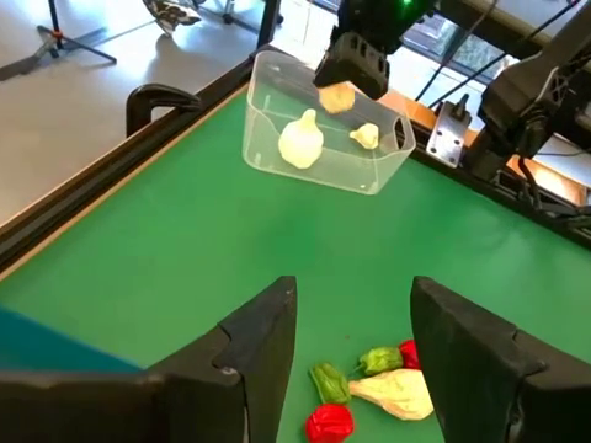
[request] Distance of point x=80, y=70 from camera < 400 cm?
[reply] Yep.
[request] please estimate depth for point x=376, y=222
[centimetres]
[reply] 48.0 cm.
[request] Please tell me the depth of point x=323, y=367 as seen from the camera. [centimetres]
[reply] 32.6 cm.
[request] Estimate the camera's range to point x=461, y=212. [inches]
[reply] 21.1 in.
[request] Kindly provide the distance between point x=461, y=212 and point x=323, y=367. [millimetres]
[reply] 322 mm.
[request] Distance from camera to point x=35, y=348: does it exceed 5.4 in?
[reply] Yep.
